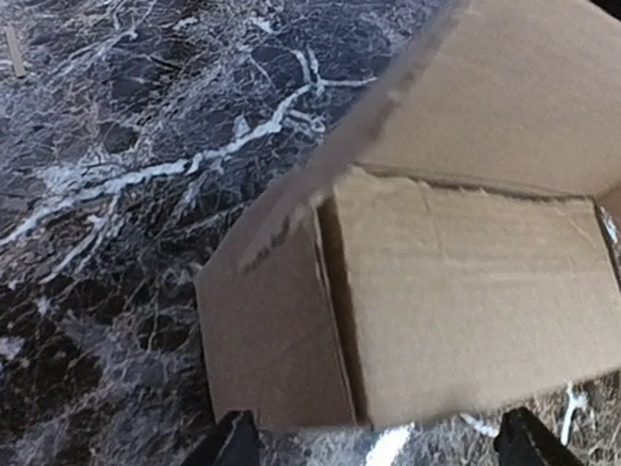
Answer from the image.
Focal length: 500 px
alignment move for the plain brown paper box at (x=421, y=275) in centimetres? Move 0.8 cm right and 2.2 cm up.
find the forward offset of the plain brown paper box at (x=421, y=275) from the fingertips along the gripper's pointing direction
In centimetres, please. 2.8 cm forward.
